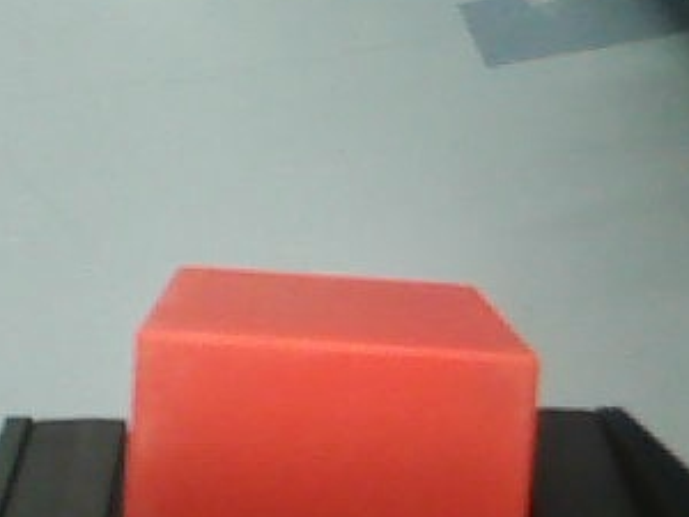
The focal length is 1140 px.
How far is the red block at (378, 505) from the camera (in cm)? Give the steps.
Real size ≈ 3.2 cm
Opposite edges: (128, 490), (526, 514)
Size in the image = sqrt((526 - 128)^2 + (514 - 490)^2) = 399 px
Depth = focal length * real size / size in the image = 1140 * 3.2 / 399 = 9.1 cm
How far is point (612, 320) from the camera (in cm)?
122.3
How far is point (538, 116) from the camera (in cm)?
140.2
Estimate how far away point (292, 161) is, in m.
1.315
